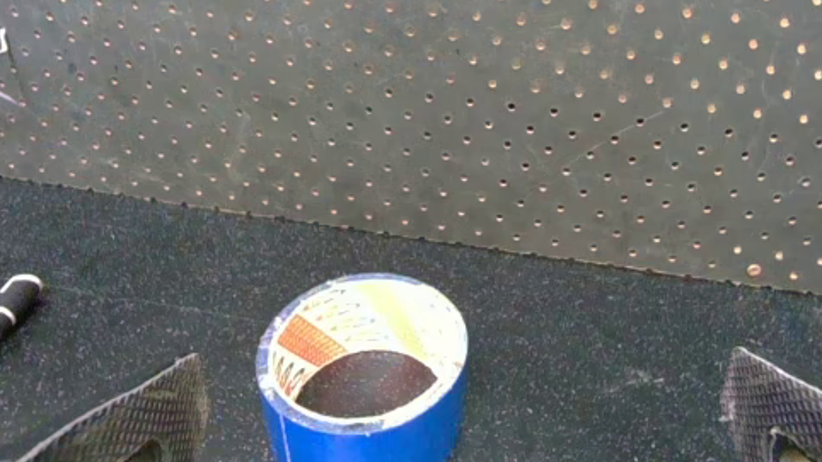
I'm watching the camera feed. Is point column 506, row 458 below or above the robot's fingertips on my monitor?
Below

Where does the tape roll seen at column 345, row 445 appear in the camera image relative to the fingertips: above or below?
Below

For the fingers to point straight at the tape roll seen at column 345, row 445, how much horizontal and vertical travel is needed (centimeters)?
4.5 centimetres left, 10.5 centimetres down

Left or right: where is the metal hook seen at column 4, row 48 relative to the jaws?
Left

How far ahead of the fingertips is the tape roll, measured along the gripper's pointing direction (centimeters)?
About 6.0 centimetres

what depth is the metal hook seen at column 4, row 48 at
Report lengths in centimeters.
About 38.5 centimetres

